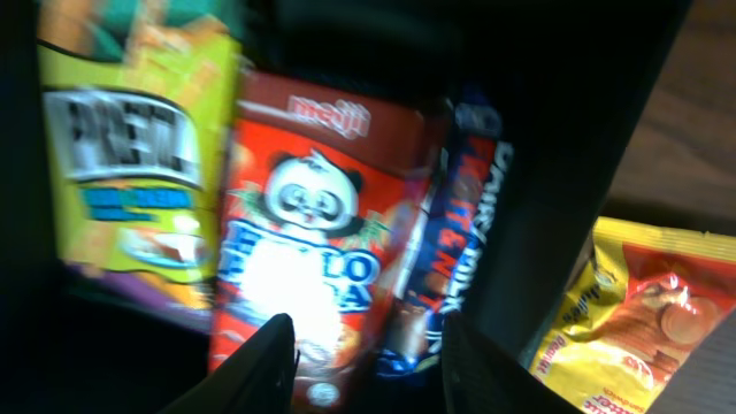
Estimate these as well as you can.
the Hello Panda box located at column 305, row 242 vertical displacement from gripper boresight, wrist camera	5 mm up
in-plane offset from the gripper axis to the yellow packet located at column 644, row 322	115 mm right; 36 mm down
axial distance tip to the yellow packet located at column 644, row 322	48 mm
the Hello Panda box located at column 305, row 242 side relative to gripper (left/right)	left
